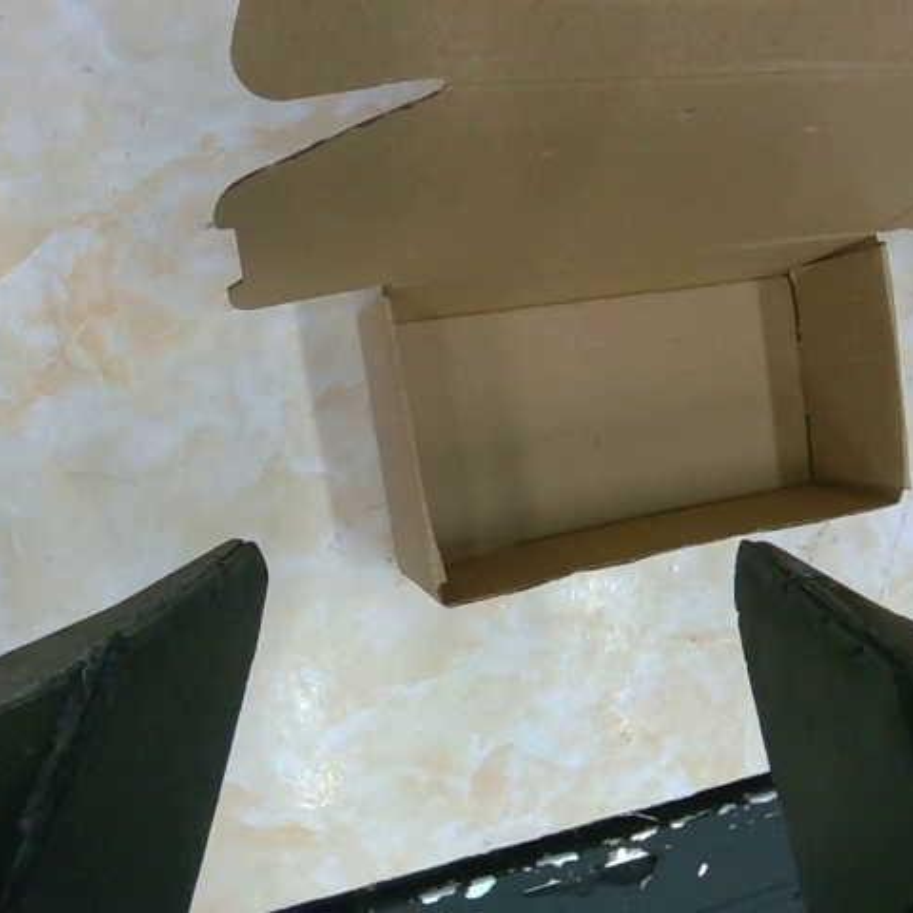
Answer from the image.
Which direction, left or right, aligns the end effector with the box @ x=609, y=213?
right
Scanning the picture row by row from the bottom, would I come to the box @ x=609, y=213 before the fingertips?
no
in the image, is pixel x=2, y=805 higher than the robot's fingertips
no
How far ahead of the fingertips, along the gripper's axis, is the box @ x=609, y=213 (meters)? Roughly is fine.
approximately 0.12 m
